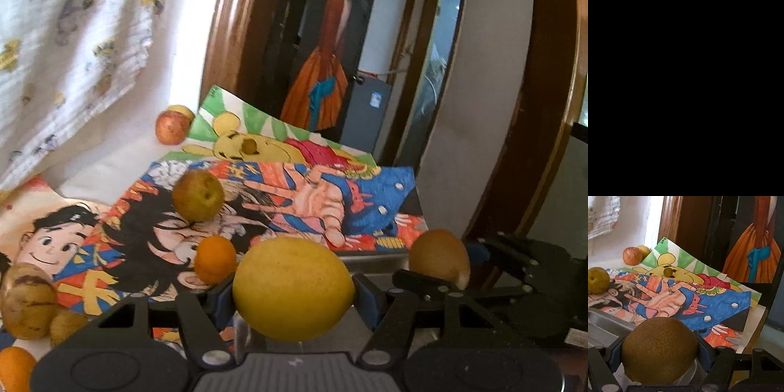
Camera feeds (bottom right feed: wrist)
Between the painted panel @ [763, 221] and the brown kiwi @ [659, 350], which is nearer the lens?
the brown kiwi

Taking pixel [591, 226] as the reference, how far behind it is pixel [722, 240] in depth?
Roughly 14.1 inches farther from the camera.

Which is farther from the spot the photo was taken from, pixel [642, 347] or pixel [705, 327]?
Pixel [705, 327], I'd say.

depth from camera for pixel [660, 290]
Around 12.8 inches.

what depth is pixel [708, 237] at
Maybe 28.1 inches.

For this image, determine the depth of pixel [686, 337].
Close to 4.5 inches.

Distance between the painted panel @ [763, 221] and the brown kiwi @ [659, 350] please
It comes to 39.9 inches.

